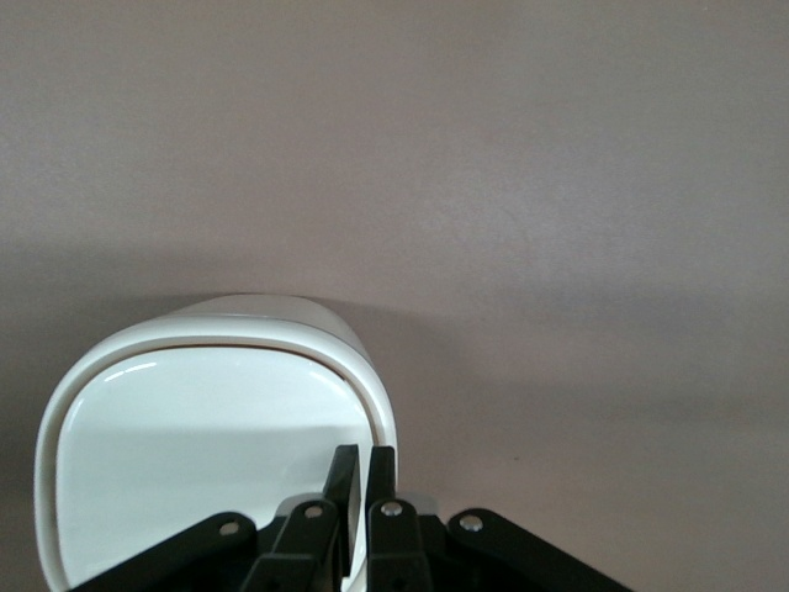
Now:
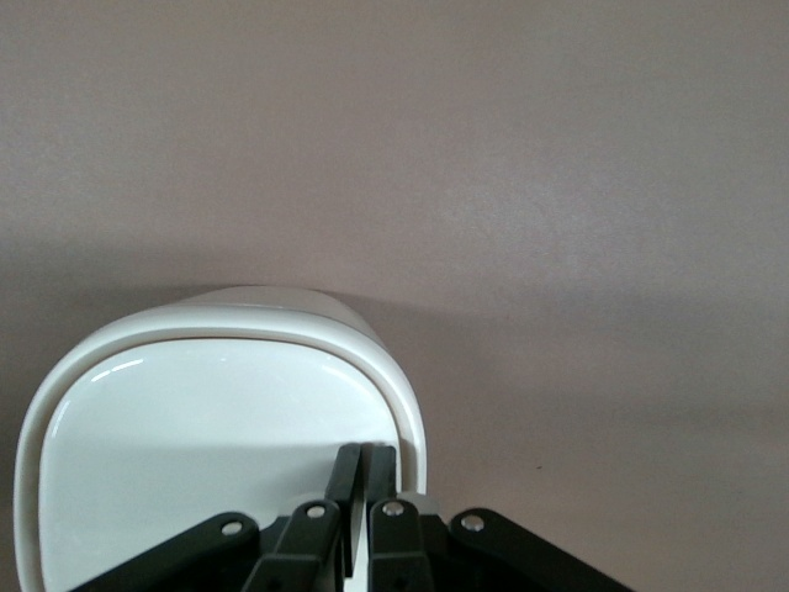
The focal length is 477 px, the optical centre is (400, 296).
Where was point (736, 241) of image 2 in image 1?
[697, 243]
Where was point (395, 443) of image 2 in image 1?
[368, 435]
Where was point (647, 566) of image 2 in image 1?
[620, 549]
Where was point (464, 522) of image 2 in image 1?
on the gripper
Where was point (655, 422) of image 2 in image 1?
[624, 414]
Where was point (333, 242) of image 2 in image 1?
[319, 252]
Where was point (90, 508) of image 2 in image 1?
[102, 496]
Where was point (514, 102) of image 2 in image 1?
[485, 119]
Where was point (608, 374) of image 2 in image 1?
[579, 370]
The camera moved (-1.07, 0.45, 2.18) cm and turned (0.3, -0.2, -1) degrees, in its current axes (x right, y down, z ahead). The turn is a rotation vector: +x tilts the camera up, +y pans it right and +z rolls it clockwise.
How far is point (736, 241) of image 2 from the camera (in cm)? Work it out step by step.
In image 1: (697, 243)
Lens distortion: small
Without the rotation = (697, 243) rotated by (-0.3, 0.2, 1) degrees = (700, 251)
Shift in x = 700 − 736 = -36 px
Pixels from centre = 700 − 400 = 300 px
Depth = (focal length × move right − pixels from centre × move ahead) ÷ shift = (477 × (-1.07) − 300 × 2.18) ÷ (-36) = (-510.39 − 654) ÷ (-36) = -1164.39 ÷ (-36) = 32.3 cm
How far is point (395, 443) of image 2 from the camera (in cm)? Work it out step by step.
In image 1: (368, 435)
Lens distortion: small
Without the rotation = (368, 435) rotated by (-0.3, 0.2, 1) degrees = (367, 437)
Shift in x = 367 − 395 = -28 px
Pixels from centre = 367 − 400 = -33 px
Depth = (focal length × move right − pixels from centre × move ahead) ÷ shift = (477 × (-1.07) − (-33) × 2.18) ÷ (-28) = (-510.39 − (-71.94)) ÷ (-28) = -438.45 ÷ (-28) = 15.7 cm
